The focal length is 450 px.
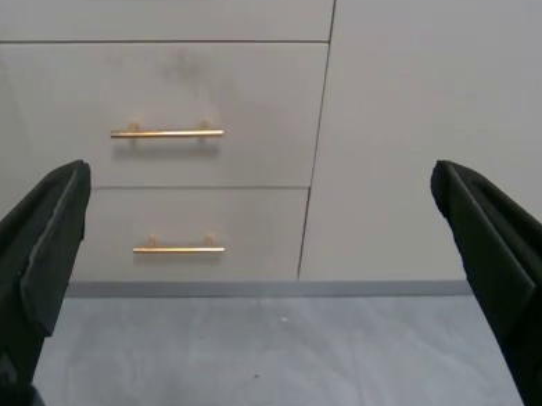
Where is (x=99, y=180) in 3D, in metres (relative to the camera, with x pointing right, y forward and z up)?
(-0.264, 0.677, 0.034)

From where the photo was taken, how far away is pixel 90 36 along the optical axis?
52.2 centimetres

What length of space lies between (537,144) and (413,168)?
17.5 centimetres

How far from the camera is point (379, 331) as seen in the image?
2.901 feet

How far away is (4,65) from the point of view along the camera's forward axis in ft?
1.768

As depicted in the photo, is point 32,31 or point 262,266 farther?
point 262,266

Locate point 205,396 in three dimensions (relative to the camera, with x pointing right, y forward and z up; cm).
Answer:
(-11.1, 76.9, -32.4)

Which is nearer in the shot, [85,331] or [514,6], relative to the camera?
[514,6]

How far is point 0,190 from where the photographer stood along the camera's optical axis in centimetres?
68.1

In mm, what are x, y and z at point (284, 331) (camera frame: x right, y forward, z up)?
(23, 871, -241)

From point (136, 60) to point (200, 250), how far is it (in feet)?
1.162

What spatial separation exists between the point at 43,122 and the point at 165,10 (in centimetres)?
24.1

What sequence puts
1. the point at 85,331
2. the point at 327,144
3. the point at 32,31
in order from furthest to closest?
the point at 85,331, the point at 327,144, the point at 32,31

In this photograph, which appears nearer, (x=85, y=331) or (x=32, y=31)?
(x=32, y=31)

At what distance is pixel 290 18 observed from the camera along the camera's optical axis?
529 mm

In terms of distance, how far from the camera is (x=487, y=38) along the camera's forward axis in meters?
0.571

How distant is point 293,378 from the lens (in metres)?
0.805

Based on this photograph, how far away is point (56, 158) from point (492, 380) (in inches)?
31.68

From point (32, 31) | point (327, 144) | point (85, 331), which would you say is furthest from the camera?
point (85, 331)

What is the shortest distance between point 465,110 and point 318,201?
0.246 m

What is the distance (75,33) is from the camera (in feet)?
1.700

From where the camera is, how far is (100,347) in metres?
0.820

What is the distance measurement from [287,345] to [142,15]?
0.612 m
